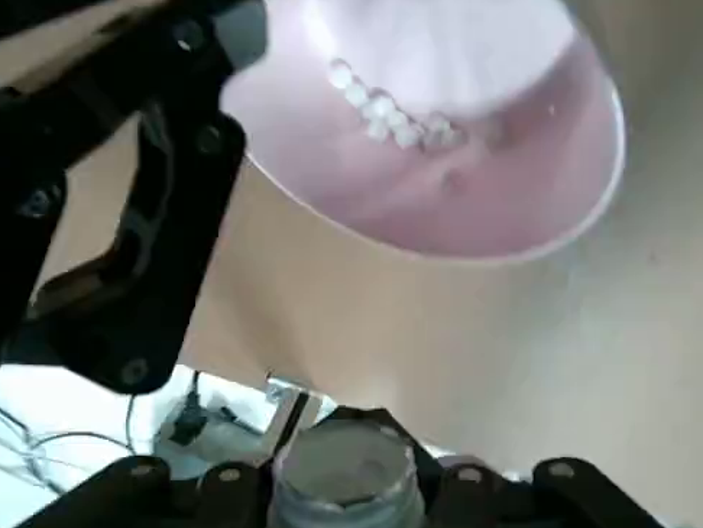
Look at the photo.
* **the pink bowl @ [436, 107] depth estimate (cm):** 20.9
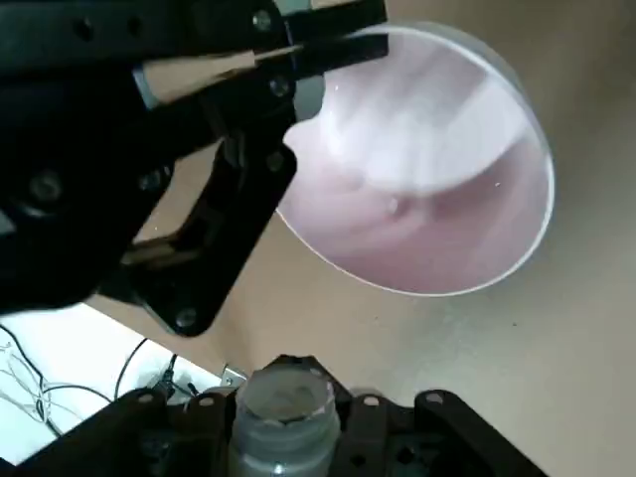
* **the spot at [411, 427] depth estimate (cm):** 9.7
